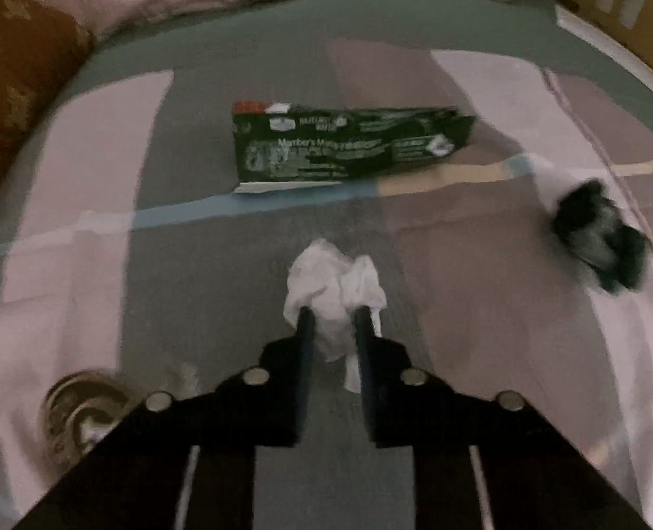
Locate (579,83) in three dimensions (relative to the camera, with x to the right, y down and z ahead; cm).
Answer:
(35.2, -24.1, 28.2)

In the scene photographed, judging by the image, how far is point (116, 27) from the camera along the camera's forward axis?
307 millimetres

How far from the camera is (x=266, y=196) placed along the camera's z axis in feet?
0.589

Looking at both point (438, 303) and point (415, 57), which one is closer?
point (438, 303)

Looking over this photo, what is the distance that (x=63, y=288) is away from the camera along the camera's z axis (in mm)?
145

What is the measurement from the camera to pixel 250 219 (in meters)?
0.172

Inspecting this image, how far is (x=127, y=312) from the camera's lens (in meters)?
0.144

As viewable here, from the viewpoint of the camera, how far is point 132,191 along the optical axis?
178 mm

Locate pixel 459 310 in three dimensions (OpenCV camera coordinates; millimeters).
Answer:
(67, 24, 152)

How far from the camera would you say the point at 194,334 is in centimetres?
14.2

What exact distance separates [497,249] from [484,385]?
0.079m

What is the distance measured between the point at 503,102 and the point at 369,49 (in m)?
0.144

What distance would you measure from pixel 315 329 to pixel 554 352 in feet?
0.445

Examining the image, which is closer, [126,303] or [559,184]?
[126,303]

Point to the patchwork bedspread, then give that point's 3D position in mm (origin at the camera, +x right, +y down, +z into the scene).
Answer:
[476, 293], at (79, 16, 156)

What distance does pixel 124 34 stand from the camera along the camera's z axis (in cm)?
31.6

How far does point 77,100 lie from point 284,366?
35.5 centimetres

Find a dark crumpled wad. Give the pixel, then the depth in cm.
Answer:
(597,243), 12.9 cm

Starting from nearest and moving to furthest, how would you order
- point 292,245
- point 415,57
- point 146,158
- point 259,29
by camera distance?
point 292,245 < point 146,158 < point 415,57 < point 259,29

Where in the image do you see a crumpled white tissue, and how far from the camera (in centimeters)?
(332, 290), 12.2 centimeters

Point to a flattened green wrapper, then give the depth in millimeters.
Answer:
[345, 149], 166 millimeters
